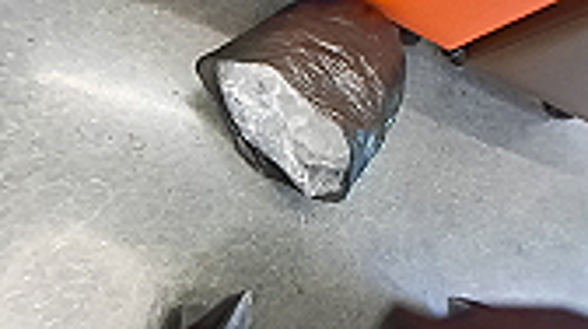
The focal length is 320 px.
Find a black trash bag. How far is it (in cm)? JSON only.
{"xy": [302, 78], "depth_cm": 41.9}
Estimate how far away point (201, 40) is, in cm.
58.1
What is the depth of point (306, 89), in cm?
41.5
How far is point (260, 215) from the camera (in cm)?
59.5
